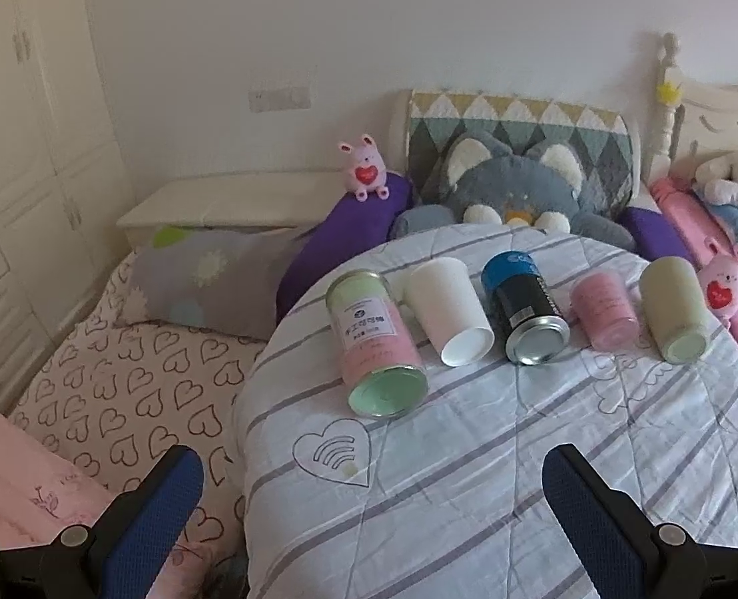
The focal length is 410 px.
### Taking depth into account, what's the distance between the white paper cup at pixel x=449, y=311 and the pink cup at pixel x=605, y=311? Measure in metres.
about 0.157 m

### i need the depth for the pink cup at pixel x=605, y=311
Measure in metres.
about 0.346 m

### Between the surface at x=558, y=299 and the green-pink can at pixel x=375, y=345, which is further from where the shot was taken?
the surface at x=558, y=299

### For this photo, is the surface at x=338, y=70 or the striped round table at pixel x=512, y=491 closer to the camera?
the striped round table at pixel x=512, y=491

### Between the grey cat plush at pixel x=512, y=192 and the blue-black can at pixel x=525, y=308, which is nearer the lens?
the blue-black can

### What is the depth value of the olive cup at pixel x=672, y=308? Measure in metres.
about 0.332 m

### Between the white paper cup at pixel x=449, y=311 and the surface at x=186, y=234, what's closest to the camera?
the white paper cup at pixel x=449, y=311

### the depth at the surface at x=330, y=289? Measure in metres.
about 0.391 m

